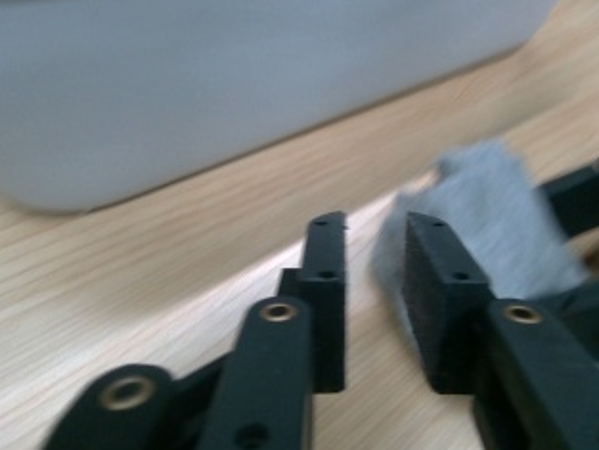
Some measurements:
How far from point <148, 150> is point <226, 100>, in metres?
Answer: ~0.029 m
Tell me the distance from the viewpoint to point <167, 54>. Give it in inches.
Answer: ~4.4 in
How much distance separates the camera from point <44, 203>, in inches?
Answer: ~5.3 in
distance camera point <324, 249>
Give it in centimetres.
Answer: ~8.8 cm
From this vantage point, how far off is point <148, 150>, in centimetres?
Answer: ~13.5 cm
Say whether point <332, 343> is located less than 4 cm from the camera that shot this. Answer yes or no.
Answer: no
